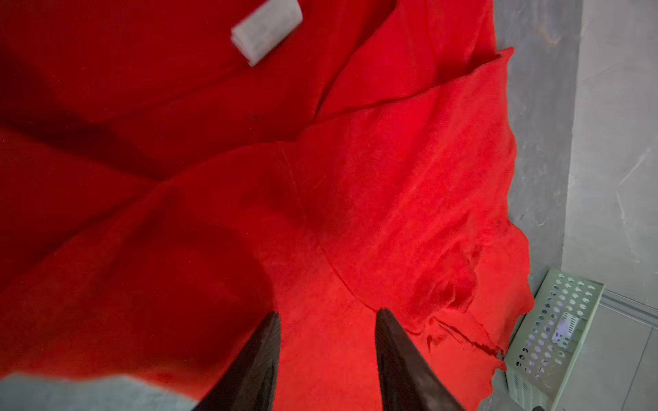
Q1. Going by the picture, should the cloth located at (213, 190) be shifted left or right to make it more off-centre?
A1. left

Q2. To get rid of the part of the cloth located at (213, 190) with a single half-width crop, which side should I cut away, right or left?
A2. left

